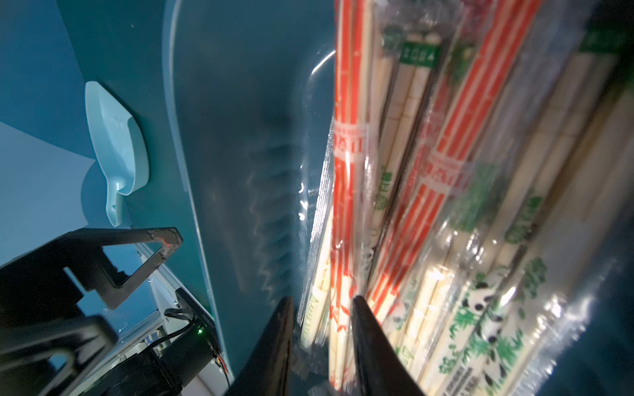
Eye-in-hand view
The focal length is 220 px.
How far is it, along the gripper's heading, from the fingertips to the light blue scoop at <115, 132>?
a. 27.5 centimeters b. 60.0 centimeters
a. 27.5 centimeters
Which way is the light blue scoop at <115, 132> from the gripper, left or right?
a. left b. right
a. left
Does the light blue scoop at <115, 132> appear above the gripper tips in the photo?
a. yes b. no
a. yes
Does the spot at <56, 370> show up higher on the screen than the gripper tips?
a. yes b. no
b. no
